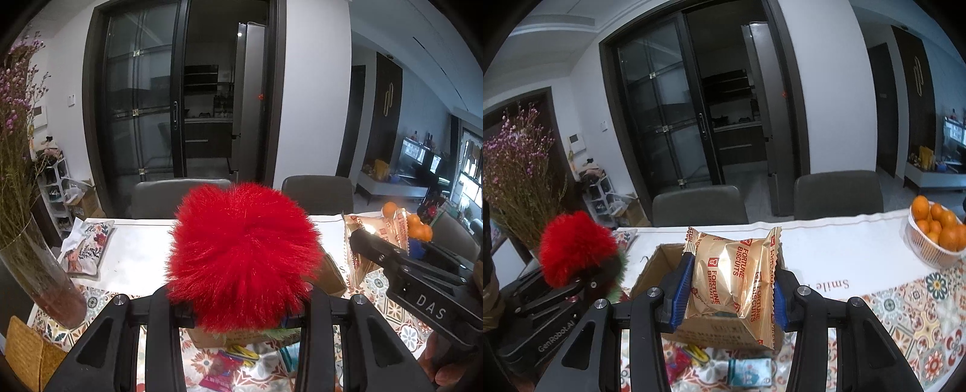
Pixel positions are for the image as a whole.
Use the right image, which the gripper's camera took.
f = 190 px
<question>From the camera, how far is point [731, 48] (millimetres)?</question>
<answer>Roughly 2341 millimetres.</answer>
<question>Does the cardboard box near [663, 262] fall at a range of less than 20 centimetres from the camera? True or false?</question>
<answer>False.</answer>
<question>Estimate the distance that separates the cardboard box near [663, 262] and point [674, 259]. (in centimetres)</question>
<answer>Roughly 2.2 centimetres.</answer>
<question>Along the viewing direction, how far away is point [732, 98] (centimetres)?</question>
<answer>Roughly 296.0 centimetres.</answer>
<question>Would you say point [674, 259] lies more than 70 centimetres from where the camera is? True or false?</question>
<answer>False.</answer>
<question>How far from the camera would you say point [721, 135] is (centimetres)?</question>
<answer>Roughly 307.6 centimetres.</answer>
